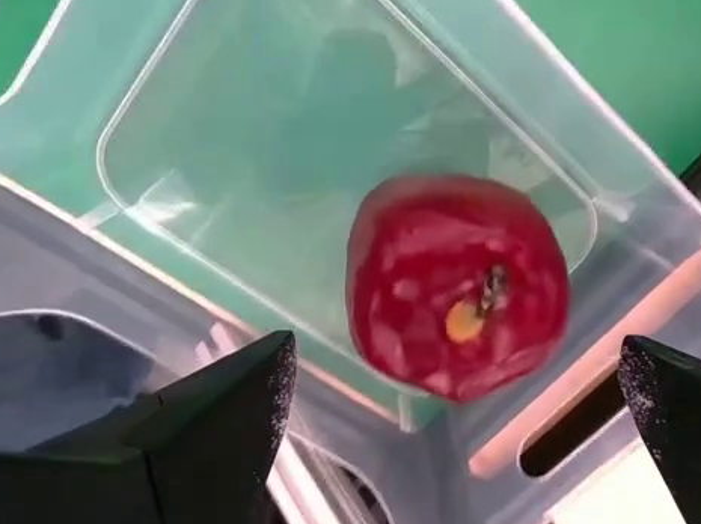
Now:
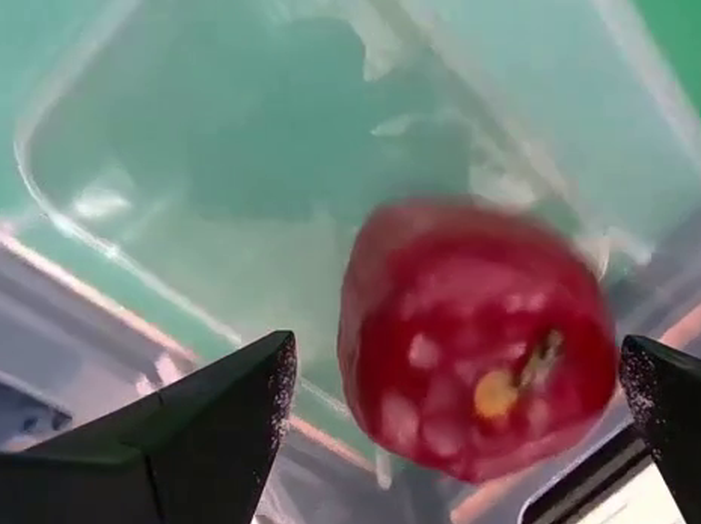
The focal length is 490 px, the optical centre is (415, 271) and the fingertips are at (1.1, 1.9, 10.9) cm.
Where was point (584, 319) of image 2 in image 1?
[532, 260]
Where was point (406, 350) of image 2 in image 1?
[391, 288]
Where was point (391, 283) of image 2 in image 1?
[375, 236]
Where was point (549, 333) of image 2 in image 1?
[494, 265]
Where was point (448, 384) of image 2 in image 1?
[425, 315]
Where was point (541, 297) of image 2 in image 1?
[497, 238]
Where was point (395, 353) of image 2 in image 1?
[383, 291]
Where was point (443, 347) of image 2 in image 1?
[420, 285]
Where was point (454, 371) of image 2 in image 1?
[430, 304]
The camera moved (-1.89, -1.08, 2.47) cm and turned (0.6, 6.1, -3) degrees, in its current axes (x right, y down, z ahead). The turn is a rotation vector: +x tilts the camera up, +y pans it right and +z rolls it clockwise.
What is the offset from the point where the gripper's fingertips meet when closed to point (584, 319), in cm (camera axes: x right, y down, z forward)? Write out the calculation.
In image 1: (532, 260)
Lens distortion: small
With the camera's turn undone = (532, 260) rotated by (-0.6, -6.1, 3) degrees = (478, 270)
Parallax in x = 478 - 584 = -106 px
Pixels from centre = 478 - 415 = 63 px
Depth = (focal length * move right - pixels from centre * move ahead) / parallax = (490 * (-1.89) - 63 * 2.47) / (-106) = (-926.1 - 155.61) / (-106) = -1081.71 / (-106) = 10.2 cm
Right of the camera = (x - centre x) * depth / focal length = (584 - 415) * 10.2 / 490 = 3.5 cm
Down from the camera = (y - centre y) * depth / focal length = (319 - 271) * 10.2 / 490 = 1.0 cm
From the fingertips = (right, down, depth) - fingertips = (3.5, 1.0, 10.2) - (1.1, 1.9, 10.9) = (2.4, -0.9, -0.7) cm
Between the fingers? maybe
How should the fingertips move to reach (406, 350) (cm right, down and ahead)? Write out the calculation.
In image 1: (391, 288)
Lens distortion: small
With the camera's turn undone = (391, 288) rotated by (-0.6, -6.1, 3) degrees = (337, 291)
Parallax in x = 337 - 406 = -69 px
Pixels from centre = 337 - 415 = -78 px
Depth = (focal length * move right - pixels from centre * move ahead) / parallax = (490 * (-1.89) - (-78) * 2.47) / (-69) = (-926.1 - (-192.66)) / (-69) = -733.44 / (-69) = 10.6 cm
Right of the camera = (x - centre x) * depth / focal length = (406 - 415) * 10.6 / 490 = -0.2 cm
Down from the camera = (y - centre y) * depth / focal length = (350 - 271) * 10.6 / 490 = 1.7 cm
From the fingertips = (right, down, depth) - fingertips = (-0.2, 1.7, 10.6) - (1.1, 1.9, 10.9) = (-1.3, -0.2, -0.3) cm
Between the fingers? yes
